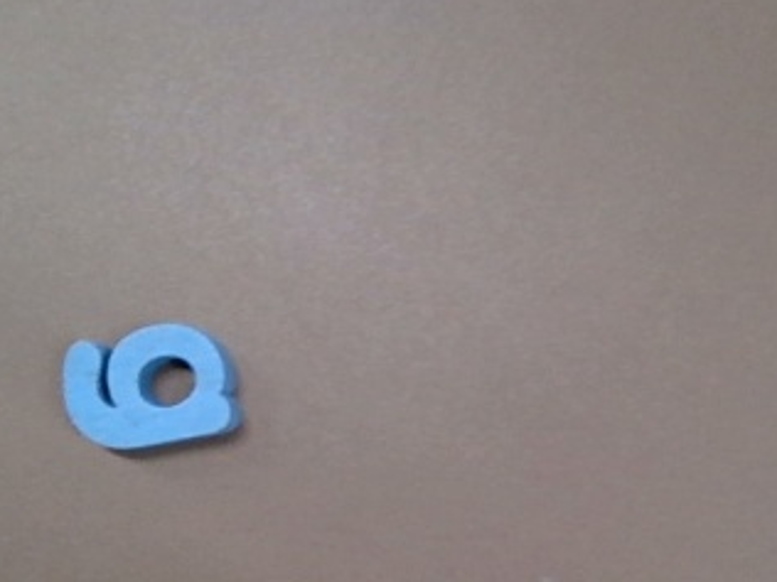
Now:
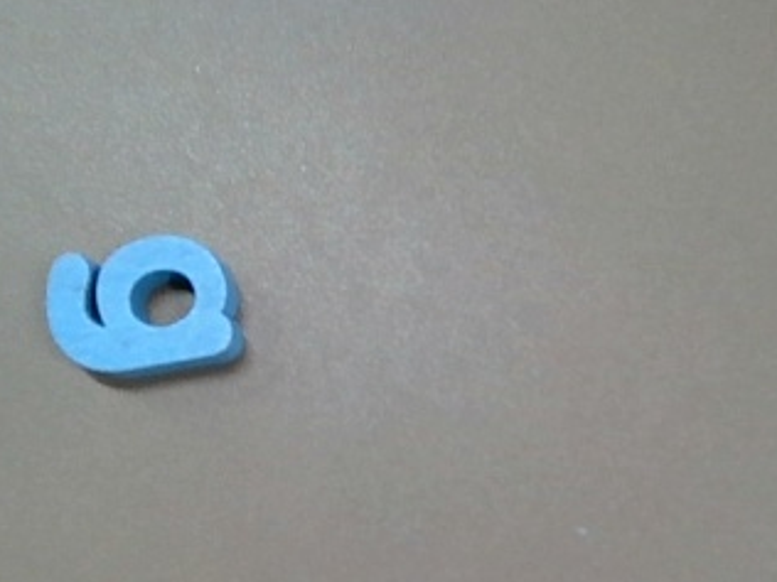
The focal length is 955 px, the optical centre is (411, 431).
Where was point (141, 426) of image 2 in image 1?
[151, 492]
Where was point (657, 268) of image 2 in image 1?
[616, 341]
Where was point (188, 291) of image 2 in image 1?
[189, 371]
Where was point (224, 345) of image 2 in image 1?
[223, 423]
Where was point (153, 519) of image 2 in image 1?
[165, 575]
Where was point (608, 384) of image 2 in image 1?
[571, 448]
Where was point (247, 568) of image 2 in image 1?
out of view
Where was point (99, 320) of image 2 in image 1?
[110, 401]
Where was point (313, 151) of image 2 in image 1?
[300, 236]
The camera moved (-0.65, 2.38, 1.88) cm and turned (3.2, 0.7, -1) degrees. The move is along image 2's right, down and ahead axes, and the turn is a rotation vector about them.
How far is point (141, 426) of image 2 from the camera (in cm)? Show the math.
In image 1: (151, 492)
Lens distortion: small
With the camera's turn undone = (151, 492) rotated by (-3.2, -0.7, 1) degrees = (136, 541)
Shift in y = 541 - 426 = 115 px
Pixels from centre = 541 - 431 = 110 px
Depth = (focal length · move down - pixels from centre · move ahead) / shift = (955 · 2.38 - 110 · 1.88) / 115 = (2272.9 - 206.8) / 115 = 2066.1 / 115 = 18.0 cm
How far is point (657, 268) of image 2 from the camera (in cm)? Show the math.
In image 1: (616, 341)
Lens distortion: small
With the camera's turn undone = (616, 341) rotated by (-3.2, -0.7, 1) degrees = (604, 398)
Shift in y = 398 - 268 = 130 px
Pixels from centre = 398 - 431 = -33 px
Depth = (focal length · move down - pixels from centre · move ahead) / shift = (955 · 2.38 - (-33) · 1.88) / 130 = (2272.9 - (-62.04)) / 130 = 2334.94 / 130 = 18.0 cm
